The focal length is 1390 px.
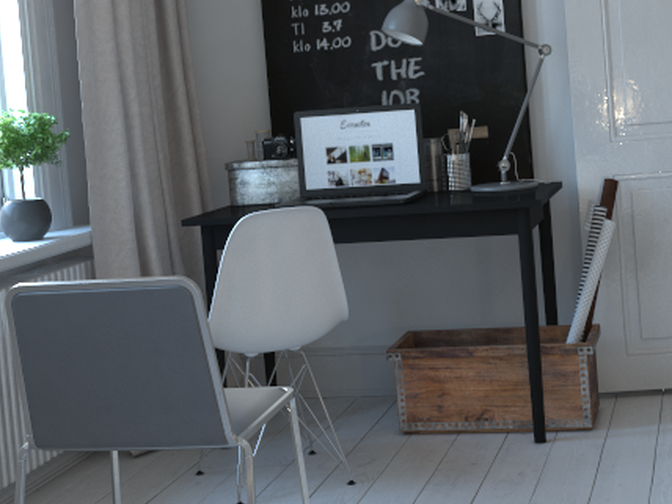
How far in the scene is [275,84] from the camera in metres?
5.10

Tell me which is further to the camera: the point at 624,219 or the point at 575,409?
the point at 624,219

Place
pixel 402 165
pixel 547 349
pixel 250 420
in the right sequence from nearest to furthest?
pixel 250 420
pixel 547 349
pixel 402 165

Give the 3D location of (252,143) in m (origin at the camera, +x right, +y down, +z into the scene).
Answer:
(-0.30, -0.39, 4.96)

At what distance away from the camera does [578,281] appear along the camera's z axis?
497cm

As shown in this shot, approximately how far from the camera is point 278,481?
13.7ft

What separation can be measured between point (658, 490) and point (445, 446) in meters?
0.83

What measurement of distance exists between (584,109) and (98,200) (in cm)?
166

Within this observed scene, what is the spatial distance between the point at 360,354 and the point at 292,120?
0.90m

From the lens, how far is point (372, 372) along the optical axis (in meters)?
5.20

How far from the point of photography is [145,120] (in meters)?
4.71

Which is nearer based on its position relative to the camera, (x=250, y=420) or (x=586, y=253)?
(x=250, y=420)

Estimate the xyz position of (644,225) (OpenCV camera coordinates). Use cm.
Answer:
(106, -9, 474)

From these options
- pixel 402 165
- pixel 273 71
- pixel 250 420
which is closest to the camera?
pixel 250 420

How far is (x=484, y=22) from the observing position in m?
4.87

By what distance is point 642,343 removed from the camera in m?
4.80

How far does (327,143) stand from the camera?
474cm

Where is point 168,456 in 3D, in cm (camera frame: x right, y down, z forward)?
(-54, 65, 458)

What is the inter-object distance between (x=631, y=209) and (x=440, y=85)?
0.81 meters

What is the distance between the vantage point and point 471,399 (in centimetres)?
451

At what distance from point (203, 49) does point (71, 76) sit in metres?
0.63

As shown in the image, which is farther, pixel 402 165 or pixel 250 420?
pixel 402 165

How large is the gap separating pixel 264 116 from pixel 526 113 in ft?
3.25
